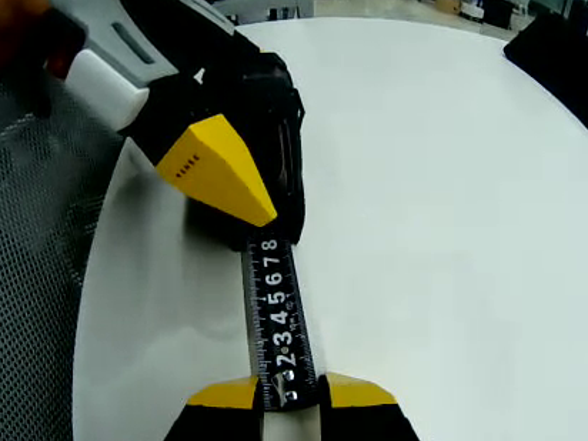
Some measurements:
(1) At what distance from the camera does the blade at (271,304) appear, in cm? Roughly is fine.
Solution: About 13 cm.
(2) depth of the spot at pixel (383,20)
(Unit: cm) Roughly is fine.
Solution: 43 cm.
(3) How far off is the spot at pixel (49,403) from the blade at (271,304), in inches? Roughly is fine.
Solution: Close to 6 in.
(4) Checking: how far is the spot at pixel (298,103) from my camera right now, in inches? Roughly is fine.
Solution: Close to 5 in.
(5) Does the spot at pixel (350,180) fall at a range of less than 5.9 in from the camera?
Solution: no
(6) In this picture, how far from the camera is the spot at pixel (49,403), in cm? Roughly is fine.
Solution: I'd say 10 cm.
